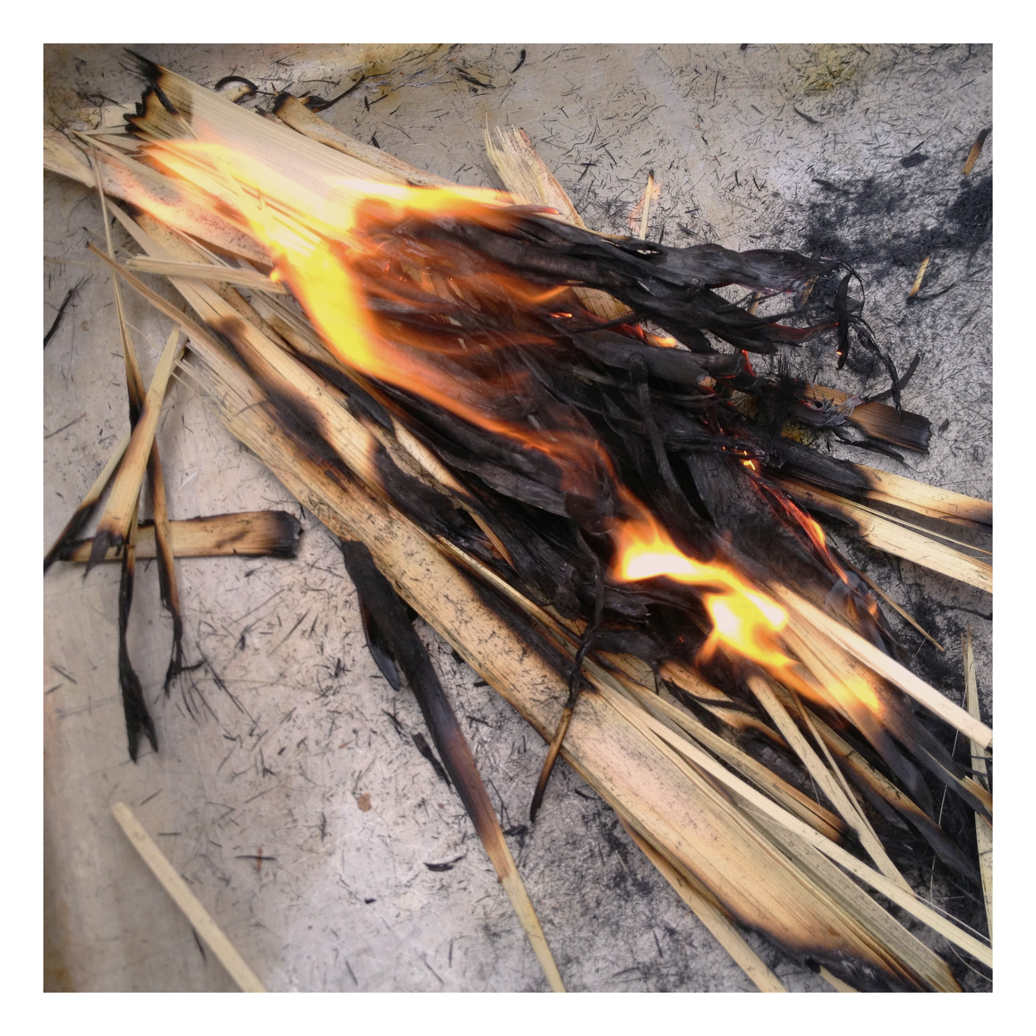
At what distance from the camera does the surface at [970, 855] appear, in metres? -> ~0.376 metres
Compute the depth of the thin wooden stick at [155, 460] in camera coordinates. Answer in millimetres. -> ~409 millimetres
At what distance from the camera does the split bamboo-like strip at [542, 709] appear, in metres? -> ~0.389 metres
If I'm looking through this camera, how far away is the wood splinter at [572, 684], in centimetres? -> ~38.2 centimetres
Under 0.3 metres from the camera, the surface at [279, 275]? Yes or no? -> No
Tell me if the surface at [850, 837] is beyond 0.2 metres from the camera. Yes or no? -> Yes
